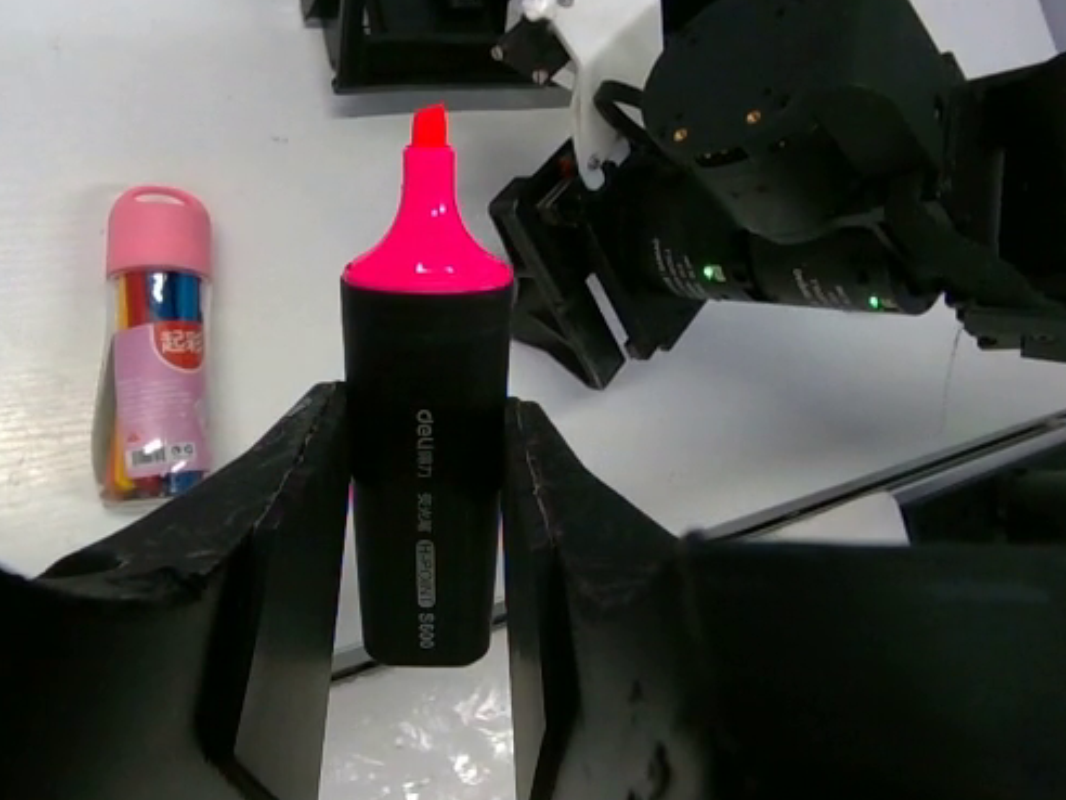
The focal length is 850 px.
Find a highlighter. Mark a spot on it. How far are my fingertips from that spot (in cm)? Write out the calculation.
Where the fingertips would meet: pixel (426, 415), depth ≈ 14.9 cm
Highlighter: pixel (430, 295), depth ≈ 12.7 cm
Forward = object depth - fingertip depth = 12.7 - 14.9 = -2.2 cm
Right of the fingertips ≈ 0.1 cm
Down from the fingertips ≈ -2.0 cm
Distance = sqrt(forward^2 + right^2 + down^2) = sqrt((-2.2)^2 + 0.1^2 + (-2.0)^2) = 3.0 cm
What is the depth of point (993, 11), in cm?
67.9
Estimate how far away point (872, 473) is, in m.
0.522
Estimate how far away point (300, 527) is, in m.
0.089
